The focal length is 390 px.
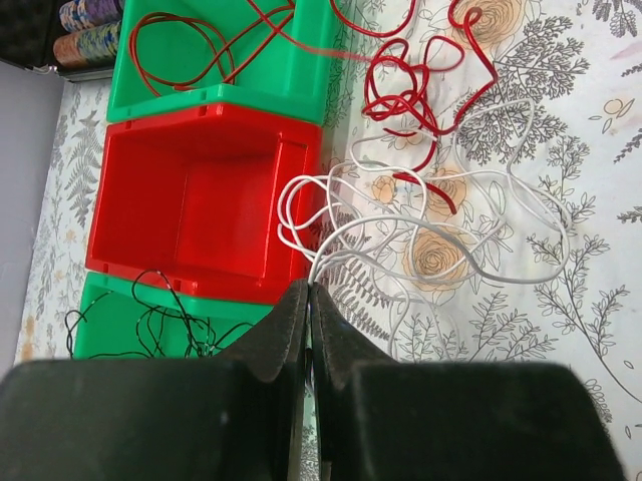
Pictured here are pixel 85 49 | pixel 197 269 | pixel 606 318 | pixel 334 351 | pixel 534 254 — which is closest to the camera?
pixel 334 351

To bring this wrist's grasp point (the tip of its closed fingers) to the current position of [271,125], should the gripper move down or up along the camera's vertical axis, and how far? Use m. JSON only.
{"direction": "up", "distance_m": 0.093}

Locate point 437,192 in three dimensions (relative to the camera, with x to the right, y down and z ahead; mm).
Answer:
(75, -31, 236)

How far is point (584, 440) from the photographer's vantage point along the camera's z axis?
30 millimetres

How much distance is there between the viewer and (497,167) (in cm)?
22.0

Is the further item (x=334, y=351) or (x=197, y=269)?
(x=197, y=269)

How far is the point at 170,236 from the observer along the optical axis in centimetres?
36.4

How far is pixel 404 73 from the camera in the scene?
259mm

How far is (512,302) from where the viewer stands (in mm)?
209

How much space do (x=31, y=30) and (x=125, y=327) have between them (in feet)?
1.419

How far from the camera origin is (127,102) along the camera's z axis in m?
0.319

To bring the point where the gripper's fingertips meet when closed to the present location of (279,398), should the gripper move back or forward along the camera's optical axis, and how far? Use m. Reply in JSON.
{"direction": "back", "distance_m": 0.104}

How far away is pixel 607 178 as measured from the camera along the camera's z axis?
19.1 cm

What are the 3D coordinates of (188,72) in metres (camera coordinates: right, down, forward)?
(-0.112, -0.154, 0.350)

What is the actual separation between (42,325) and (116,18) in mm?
406

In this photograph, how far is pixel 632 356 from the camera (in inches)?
7.02

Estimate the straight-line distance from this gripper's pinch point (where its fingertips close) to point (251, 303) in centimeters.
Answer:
10.5

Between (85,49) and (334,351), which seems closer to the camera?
(334,351)

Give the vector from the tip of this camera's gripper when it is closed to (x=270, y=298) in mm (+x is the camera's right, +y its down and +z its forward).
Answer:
(-26, 16, 99)

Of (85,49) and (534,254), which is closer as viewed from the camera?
(534,254)

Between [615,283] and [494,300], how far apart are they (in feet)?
0.180

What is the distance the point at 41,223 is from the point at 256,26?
45.0cm

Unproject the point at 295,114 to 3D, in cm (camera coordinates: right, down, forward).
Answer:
(-1.1, -8.3, 25.2)

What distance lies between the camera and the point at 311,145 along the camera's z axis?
256 mm

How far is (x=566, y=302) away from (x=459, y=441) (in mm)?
202

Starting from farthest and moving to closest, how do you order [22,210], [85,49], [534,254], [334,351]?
[22,210], [85,49], [534,254], [334,351]

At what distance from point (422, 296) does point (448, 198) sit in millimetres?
60
